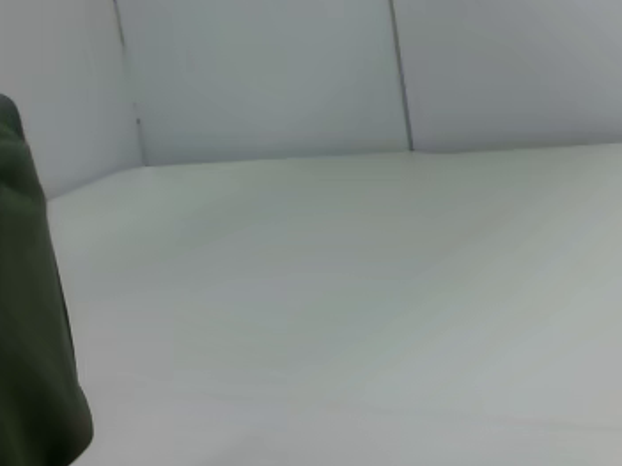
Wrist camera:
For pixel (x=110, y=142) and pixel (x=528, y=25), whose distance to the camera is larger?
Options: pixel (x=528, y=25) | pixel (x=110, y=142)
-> pixel (x=110, y=142)
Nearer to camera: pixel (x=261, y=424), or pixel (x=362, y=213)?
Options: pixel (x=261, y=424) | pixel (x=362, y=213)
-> pixel (x=261, y=424)
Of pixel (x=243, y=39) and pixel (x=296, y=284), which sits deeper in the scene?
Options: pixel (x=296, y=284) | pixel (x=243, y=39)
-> pixel (x=243, y=39)
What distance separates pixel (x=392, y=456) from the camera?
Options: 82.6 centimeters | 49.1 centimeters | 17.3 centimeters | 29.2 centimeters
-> 49.1 centimeters
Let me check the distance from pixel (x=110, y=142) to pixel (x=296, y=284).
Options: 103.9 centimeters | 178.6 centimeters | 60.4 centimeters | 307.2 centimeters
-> 60.4 centimeters
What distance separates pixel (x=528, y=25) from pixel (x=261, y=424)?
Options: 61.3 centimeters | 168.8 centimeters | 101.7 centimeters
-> 61.3 centimeters
